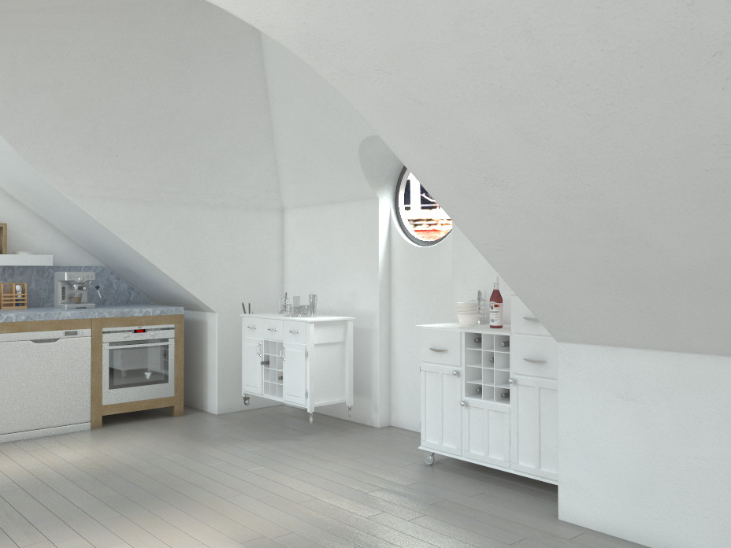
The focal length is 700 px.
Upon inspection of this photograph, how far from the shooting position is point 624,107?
81.1 inches

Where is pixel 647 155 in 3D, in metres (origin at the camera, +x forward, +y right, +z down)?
(2.18, 0.89, -0.37)

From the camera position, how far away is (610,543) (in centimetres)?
326

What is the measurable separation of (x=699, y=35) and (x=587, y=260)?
122 cm

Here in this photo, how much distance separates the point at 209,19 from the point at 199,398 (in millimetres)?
3472

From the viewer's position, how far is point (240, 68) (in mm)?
5058

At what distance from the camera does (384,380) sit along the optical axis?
574 cm

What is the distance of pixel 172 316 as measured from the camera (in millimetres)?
6171

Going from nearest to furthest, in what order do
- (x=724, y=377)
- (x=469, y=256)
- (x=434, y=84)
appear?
(x=434, y=84), (x=724, y=377), (x=469, y=256)

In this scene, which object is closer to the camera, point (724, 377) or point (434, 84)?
point (434, 84)

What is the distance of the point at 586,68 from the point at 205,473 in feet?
11.4

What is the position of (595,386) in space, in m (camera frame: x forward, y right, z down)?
(3.42, 1.13, 0.55)

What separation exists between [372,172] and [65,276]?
2.75 metres

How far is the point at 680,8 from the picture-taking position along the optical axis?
1.71 m

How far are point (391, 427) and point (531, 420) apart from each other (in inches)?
76.1

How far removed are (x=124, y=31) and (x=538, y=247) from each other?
2994 millimetres

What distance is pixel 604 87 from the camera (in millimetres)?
2032

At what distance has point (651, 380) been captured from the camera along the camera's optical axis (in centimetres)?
320

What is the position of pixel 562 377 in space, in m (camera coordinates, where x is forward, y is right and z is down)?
(3.57, 1.01, 0.53)

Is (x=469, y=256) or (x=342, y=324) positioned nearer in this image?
(x=469, y=256)

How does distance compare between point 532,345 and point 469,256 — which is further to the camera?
point 469,256

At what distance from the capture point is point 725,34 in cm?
171

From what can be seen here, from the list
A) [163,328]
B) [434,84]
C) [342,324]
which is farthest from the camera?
[163,328]
